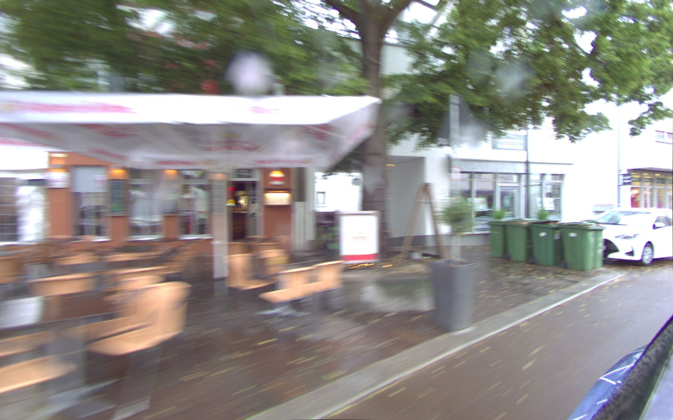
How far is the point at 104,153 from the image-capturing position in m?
5.85

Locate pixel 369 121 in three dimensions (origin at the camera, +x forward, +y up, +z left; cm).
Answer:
(411, 96, -44)

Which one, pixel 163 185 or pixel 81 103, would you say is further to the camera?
pixel 163 185

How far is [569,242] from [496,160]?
5.13 m

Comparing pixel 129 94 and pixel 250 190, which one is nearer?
pixel 129 94

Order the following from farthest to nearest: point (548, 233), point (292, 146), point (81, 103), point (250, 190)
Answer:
point (250, 190)
point (548, 233)
point (292, 146)
point (81, 103)

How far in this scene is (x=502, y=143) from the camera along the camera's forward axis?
13190 mm

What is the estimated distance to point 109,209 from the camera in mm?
9346

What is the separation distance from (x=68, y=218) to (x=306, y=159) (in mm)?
6752

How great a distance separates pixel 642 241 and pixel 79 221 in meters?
15.1

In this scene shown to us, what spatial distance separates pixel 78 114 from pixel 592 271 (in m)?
9.71

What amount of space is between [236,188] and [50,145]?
12.5 metres

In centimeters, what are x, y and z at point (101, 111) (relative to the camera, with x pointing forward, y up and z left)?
(332, 87, 221)

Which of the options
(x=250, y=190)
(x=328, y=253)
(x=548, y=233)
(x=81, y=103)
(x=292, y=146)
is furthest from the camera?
(x=250, y=190)

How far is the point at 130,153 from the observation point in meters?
6.82

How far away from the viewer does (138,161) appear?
716 cm

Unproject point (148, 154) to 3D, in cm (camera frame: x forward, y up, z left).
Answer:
(715, 102, 378)

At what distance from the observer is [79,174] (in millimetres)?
9306

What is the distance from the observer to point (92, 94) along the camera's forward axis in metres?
3.35

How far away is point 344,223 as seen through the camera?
5.28 m

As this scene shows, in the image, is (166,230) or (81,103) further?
(166,230)

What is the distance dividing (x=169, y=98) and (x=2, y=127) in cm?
200

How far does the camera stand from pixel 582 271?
7.82m
